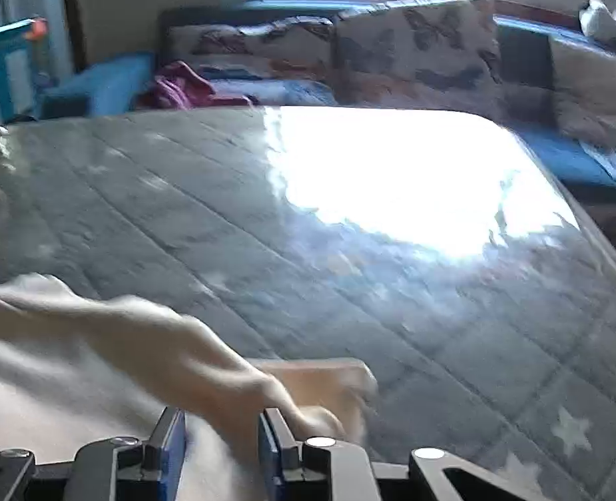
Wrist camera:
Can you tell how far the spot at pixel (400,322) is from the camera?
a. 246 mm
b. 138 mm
a.
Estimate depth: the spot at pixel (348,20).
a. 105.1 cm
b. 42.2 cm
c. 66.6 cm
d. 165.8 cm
d.
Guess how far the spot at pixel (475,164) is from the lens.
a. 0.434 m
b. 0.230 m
a.
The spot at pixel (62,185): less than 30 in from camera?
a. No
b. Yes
b.
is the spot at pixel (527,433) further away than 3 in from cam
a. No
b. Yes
b.
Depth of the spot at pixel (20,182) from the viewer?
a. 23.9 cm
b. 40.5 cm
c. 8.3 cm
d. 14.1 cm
b.
